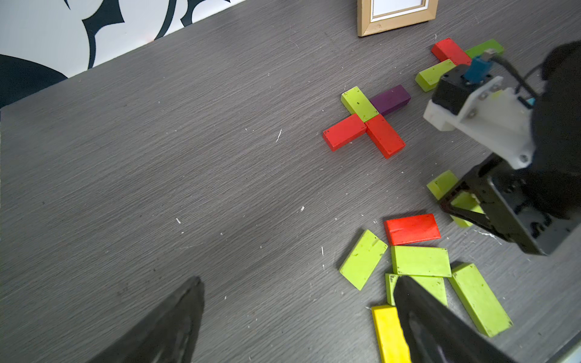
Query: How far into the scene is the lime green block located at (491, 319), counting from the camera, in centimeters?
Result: The depth is 21 centimeters.
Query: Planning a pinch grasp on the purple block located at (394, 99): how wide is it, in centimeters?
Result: Around 3 centimeters across.
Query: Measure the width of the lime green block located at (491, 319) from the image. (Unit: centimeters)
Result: 3 centimeters wide.
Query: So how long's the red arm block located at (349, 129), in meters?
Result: It's about 0.06 meters long.
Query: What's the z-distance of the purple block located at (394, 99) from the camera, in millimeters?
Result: About 314 millimeters from the camera.
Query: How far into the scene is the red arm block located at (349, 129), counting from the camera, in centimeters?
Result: 30 centimeters.
